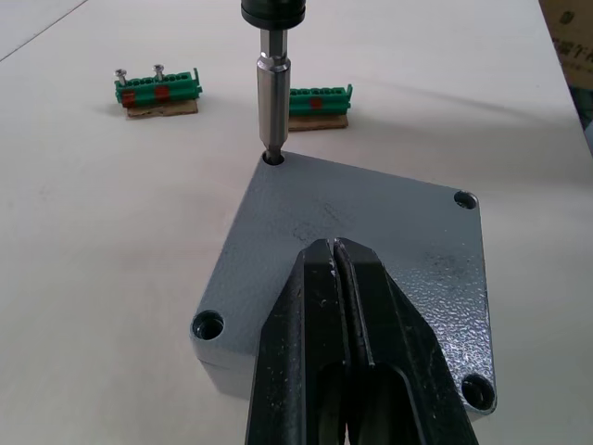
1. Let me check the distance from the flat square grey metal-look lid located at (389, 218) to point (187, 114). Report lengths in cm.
About 14.8 cm.
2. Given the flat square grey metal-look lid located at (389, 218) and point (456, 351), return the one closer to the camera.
Point (456, 351).
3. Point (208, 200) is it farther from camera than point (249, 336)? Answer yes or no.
Yes.
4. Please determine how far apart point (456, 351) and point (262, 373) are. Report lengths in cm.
About 5.5 cm.
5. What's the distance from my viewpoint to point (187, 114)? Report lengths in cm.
About 21.2 cm.
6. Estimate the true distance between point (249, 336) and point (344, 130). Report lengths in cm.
About 15.4 cm.
